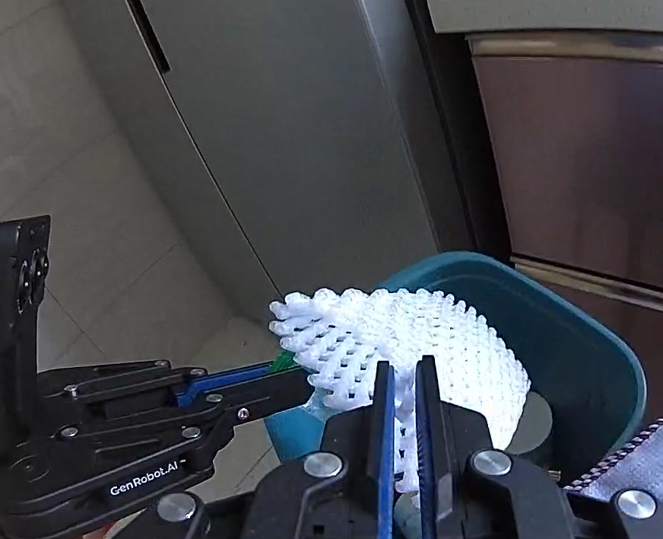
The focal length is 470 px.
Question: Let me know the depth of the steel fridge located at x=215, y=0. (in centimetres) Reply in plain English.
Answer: It's about 53.5 cm away.

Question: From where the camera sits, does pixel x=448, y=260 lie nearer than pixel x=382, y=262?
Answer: Yes

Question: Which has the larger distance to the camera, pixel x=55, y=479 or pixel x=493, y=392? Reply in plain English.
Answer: The farther one is pixel x=493, y=392.

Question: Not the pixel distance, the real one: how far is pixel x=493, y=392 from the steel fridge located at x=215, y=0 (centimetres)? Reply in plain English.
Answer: About 59.0 cm.

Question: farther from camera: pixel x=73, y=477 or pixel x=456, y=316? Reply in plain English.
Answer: Pixel x=456, y=316 lies farther out.

